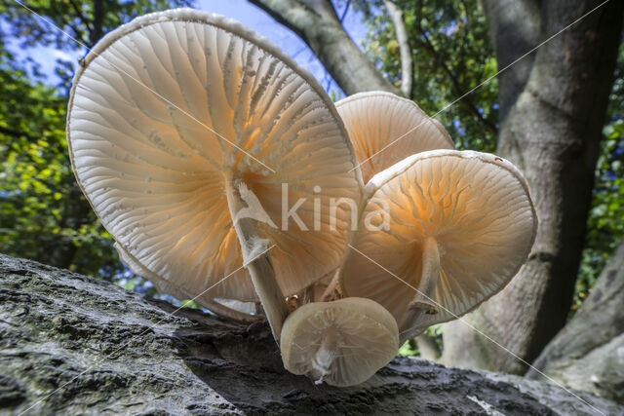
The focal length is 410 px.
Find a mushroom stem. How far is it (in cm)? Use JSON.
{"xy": [256, 260], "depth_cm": 8.8}
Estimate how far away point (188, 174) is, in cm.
9.8
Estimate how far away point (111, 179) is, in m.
0.095
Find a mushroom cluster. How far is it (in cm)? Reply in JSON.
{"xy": [286, 192], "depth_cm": 9.8}
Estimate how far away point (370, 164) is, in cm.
12.4
